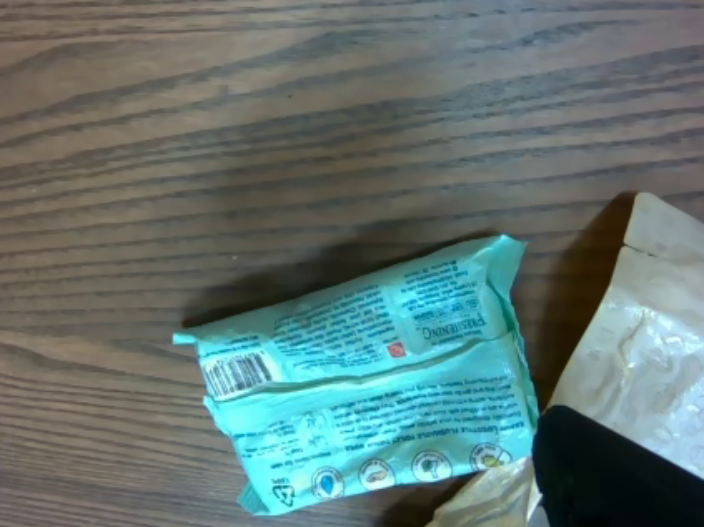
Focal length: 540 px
Q: If I wanted my jaws lined up with the small barcode located at [235, 374], how far would I slide sideways?
A: left by 15mm
Q: Find the left/right offset of the green packet located at [371, 396] relative to the tips of the gripper.
A: right by 32mm
Q: Ignoring left-right and up-down, how far ahead of the fingers along the approach axis is the small barcode located at [235, 374]?
A: 85mm
Q: how far ahead of the gripper tips is the green packet located at [371, 396] along its axis
A: 72mm
